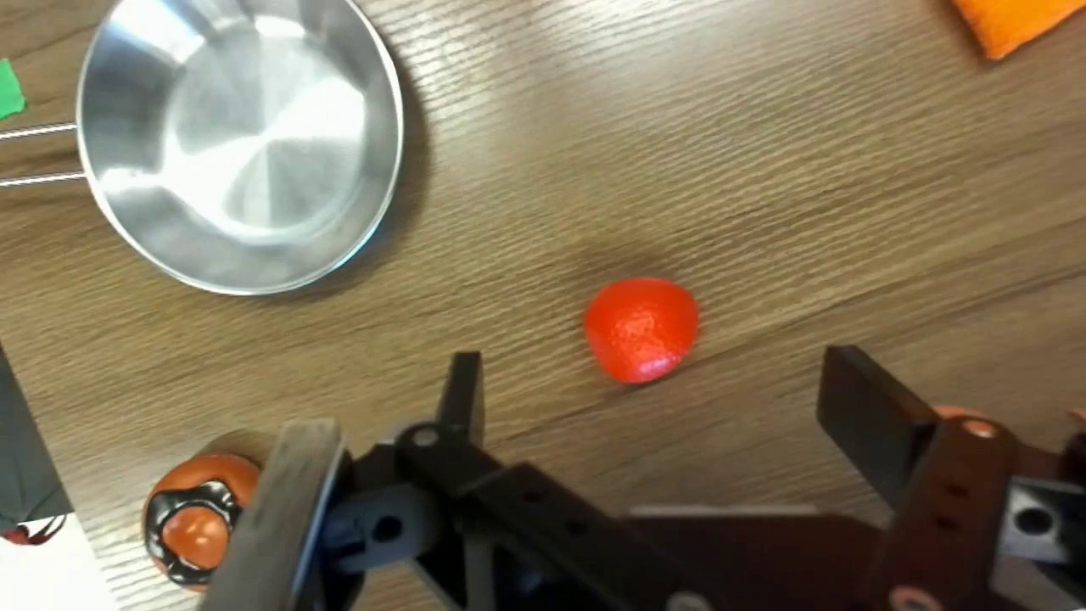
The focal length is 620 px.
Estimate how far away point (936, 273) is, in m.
0.274
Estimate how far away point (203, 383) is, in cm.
30.0
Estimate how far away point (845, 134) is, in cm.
27.0
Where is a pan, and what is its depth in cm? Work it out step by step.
Location: (263, 154)
Edges: (78, 147), (401, 147)
Span in pixels = 401 - 78 = 323 px
True span ≈ 13.9 cm
Distance = focal length * true span / span in pixels = 620 * 13.9 / 323 = 26.7 cm
